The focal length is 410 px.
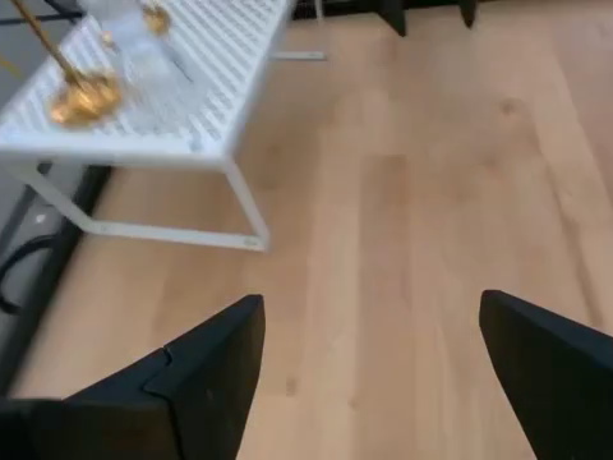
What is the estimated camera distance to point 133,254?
0.432m

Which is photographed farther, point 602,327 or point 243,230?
point 243,230

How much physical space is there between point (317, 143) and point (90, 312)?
11.41 inches

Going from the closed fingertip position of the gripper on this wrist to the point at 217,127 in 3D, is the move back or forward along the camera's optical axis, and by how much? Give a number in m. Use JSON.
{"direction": "forward", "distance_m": 0.200}

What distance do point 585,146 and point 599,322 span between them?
193 mm

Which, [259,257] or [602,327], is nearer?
[602,327]

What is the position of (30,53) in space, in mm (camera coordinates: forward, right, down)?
(2424, -1562, -1003)

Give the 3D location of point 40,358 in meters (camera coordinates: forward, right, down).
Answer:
(0.385, -0.241, 0.117)

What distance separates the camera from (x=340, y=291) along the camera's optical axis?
1.206 ft

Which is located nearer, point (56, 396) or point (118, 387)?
point (118, 387)

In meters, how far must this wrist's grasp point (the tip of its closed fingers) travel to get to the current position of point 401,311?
0.252

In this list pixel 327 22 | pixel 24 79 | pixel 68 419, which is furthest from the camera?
pixel 24 79

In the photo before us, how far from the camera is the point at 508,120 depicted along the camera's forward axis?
1.452 ft

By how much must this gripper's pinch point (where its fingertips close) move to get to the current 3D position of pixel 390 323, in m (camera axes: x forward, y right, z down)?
(0.234, 0.054, 0.059)

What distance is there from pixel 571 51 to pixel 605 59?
39mm

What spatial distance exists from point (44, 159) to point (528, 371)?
0.373 m

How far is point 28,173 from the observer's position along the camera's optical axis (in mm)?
384

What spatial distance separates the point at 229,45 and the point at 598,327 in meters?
0.385

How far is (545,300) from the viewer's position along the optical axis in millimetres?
328

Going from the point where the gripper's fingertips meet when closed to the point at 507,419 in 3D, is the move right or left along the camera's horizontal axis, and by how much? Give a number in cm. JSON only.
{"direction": "right", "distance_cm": 12.9}

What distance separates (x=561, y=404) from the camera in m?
0.072

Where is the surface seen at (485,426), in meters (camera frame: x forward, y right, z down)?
(0.288, 0.130, 0.142)

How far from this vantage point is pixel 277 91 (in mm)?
539

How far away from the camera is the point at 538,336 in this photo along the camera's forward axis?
0.255 ft

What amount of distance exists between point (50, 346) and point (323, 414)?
262 mm

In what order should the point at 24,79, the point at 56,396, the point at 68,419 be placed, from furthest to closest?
the point at 24,79
the point at 56,396
the point at 68,419

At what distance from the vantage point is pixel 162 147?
307mm
